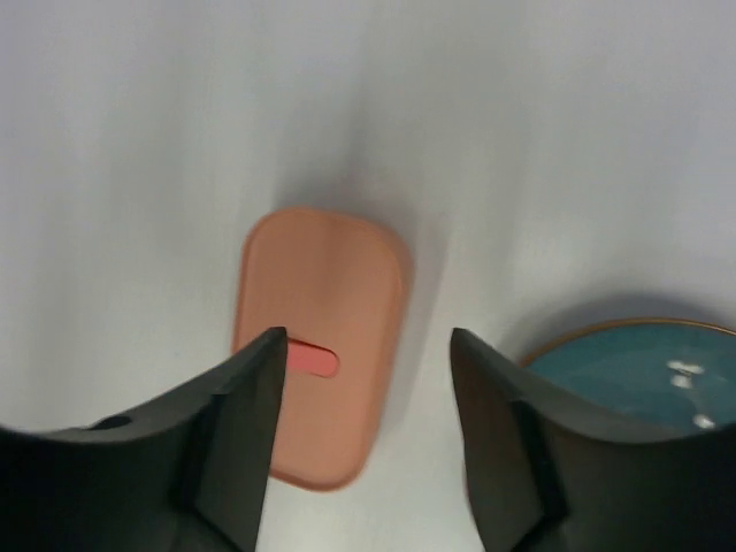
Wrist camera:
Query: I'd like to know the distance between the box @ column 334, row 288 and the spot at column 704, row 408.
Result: 23.2 cm
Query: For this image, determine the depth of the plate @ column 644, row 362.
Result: 26.3 cm
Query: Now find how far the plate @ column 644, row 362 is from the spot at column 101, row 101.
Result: 42.2 cm
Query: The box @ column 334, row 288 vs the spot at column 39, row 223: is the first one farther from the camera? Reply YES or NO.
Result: NO
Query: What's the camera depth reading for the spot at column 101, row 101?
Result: 34.5 cm
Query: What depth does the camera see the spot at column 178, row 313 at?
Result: 36.2 cm
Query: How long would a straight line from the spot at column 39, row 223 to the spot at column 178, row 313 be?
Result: 15.2 cm
